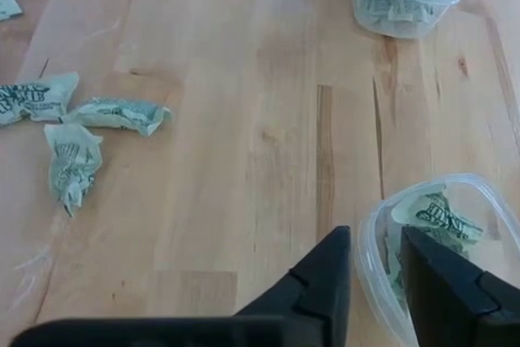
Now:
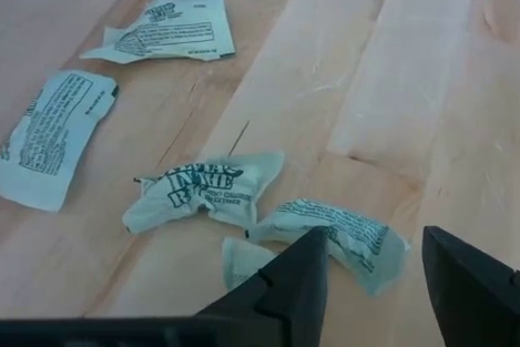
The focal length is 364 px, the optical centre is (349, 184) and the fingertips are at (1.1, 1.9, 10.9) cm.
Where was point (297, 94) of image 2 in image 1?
[83, 37]
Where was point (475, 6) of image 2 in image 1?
out of view
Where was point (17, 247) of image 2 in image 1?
out of view
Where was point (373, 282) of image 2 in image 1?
[148, 130]
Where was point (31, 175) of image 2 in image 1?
out of view
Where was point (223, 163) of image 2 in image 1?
[32, 84]
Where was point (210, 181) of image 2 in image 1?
[25, 96]
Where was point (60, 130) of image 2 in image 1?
out of view
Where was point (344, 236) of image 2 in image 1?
[127, 112]
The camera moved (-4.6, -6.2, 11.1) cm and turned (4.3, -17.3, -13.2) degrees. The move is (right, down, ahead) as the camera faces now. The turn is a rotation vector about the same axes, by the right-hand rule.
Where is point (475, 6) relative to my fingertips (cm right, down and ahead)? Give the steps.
Same point in image 1: out of view, so can't triangulate
Estimated depth ≈ 19.2 cm
Right of the camera = (x - centre x) × depth / focal length = (475 - 349) × 19.2 / 364 = 6.6 cm
Down from the camera = (y - centre y) × depth / focal length = (6 - 184) × 19.2 / 364 = -9.4 cm
From the fingertips = (right, down, depth) - fingertips = (6.6, -9.4, 19.2) - (1.1, 1.9, 10.9) = (5.5, -11.3, 8.3) cm
Is that point where the fingertips would close? no
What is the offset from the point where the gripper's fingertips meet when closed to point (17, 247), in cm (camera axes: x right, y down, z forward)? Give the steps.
Same point in image 1: out of view, so can't triangulate
Estimated depth ≈ 12.0 cm
Right of the camera ≈ -11.1 cm
Down from the camera ≈ 2.1 cm
From the fingertips = (right, down, depth) - fingertips = (-11.1, 2.1, 12.0) - (1.1, 1.9, 10.9) = (-12.2, 0.2, 1.1) cm
Is that point where the fingertips would close? no
